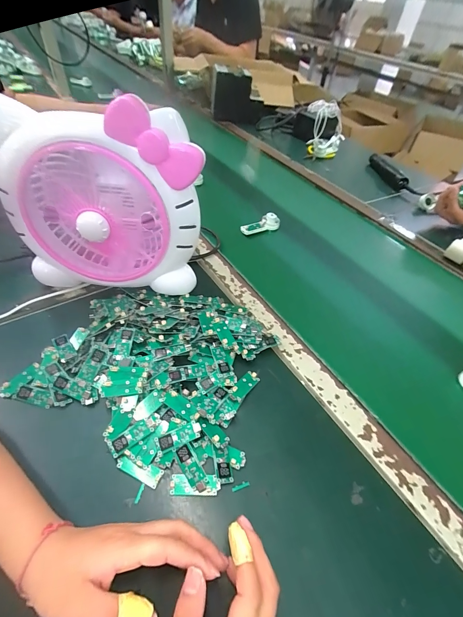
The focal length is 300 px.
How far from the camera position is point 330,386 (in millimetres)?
401

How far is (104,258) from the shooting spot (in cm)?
50.2

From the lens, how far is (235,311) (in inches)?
18.27

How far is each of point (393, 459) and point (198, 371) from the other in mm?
253

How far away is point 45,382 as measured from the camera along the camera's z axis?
0.377 m

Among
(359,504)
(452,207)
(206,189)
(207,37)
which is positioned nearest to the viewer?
(359,504)

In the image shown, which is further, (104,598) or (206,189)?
(206,189)

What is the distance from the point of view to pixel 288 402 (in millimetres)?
385

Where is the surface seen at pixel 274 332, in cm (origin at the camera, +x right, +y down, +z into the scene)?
(6.6, 3.7, 45.7)

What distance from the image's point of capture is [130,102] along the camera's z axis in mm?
327

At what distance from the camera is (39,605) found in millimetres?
209

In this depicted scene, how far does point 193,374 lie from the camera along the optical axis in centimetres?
38.5

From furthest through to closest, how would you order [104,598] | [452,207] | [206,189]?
[206,189] > [452,207] > [104,598]

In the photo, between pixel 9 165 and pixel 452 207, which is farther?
pixel 452 207

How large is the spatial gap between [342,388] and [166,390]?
0.236 m

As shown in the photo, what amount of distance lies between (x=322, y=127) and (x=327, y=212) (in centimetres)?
46.6

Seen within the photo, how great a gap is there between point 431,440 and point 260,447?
0.346m

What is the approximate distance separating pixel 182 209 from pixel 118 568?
36.6 cm

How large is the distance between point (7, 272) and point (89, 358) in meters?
0.271

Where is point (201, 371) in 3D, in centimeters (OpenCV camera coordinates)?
(-3.9, 8.2, 38.9)

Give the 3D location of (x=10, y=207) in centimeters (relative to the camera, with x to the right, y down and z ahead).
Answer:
(-28.6, -13.1, 38.3)

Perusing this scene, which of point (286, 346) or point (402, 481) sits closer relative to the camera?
point (402, 481)

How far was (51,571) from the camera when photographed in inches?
8.54
